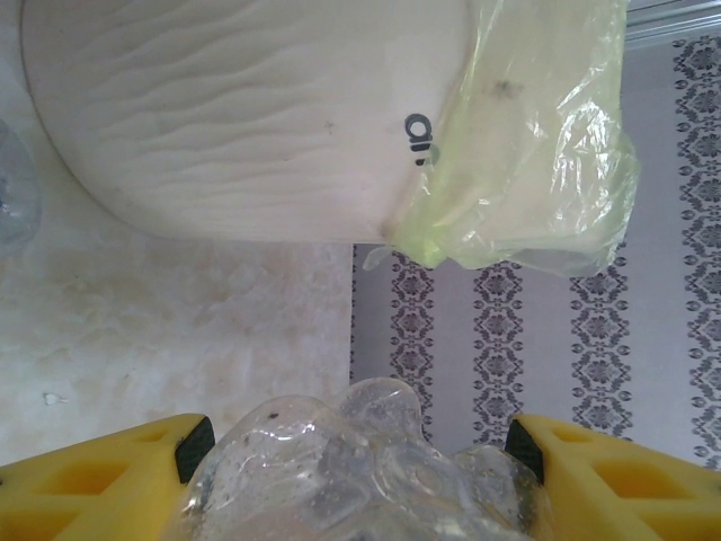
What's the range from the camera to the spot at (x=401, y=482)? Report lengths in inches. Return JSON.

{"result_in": 2.8}

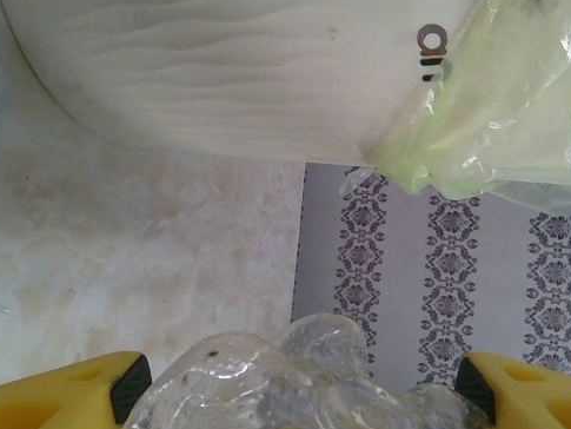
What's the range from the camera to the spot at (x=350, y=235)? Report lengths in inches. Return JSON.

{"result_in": 28.1}

